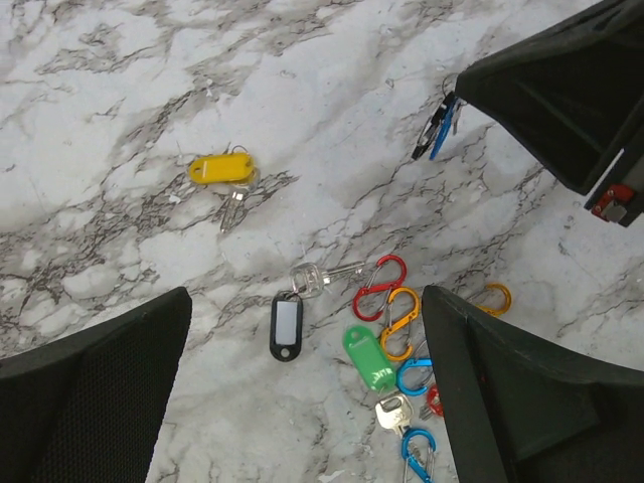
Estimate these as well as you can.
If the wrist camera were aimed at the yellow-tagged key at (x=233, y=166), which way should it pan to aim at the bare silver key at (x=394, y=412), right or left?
right
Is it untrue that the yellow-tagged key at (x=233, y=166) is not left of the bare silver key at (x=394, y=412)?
yes
